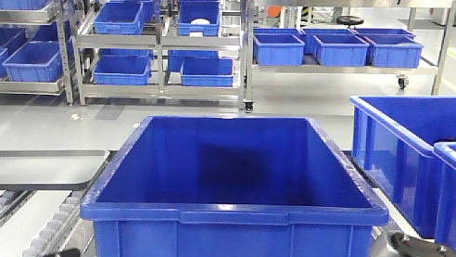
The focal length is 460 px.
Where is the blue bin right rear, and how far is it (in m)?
(394, 145), 0.940 m
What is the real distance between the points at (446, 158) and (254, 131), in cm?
38.7
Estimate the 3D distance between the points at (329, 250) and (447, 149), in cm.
30.5
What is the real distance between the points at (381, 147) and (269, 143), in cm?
25.4
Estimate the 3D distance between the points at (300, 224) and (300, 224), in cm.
0.2
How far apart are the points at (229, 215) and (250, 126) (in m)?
0.468
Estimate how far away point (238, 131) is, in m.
0.959
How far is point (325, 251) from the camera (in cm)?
54.1
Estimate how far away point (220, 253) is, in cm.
54.6
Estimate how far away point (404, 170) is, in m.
0.884
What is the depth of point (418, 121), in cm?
120.7
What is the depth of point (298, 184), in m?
0.975
